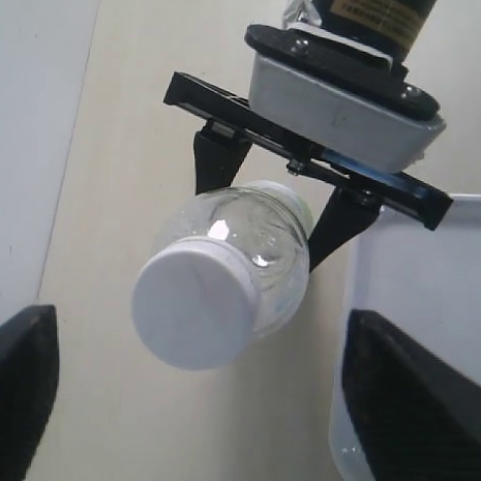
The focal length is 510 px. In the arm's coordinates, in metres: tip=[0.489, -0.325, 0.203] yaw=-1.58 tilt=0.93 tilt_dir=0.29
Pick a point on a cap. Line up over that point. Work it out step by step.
Cap: pixel (193, 308)
Where the gripper would land: (343, 443)
Error right in the picture ≈ -0.012 m
Error up in the picture ≈ 0.017 m
Picture right, in the arm's axes = (cos(yaw), sin(yaw)) = (cos(-1.58), sin(-1.58)) = (-0.009, -1.000)
Picture up, in the arm's axes = (-sin(yaw), cos(yaw)) = (1.000, -0.009)
Move = error right · picture right + error up · picture up = -0.012 · (-0.009, -1.000) + 0.017 · (1.000, -0.009) = (0.017, 0.012) m
Target = tip + move = (0.489, -0.325) + (0.017, 0.012) = (0.506, -0.313) m
Distance to move = √(0.017² + 0.012²) = 0.021 m
Lined up before moving (within 0.02 m)? 0.021 ≥ 0.02, so no
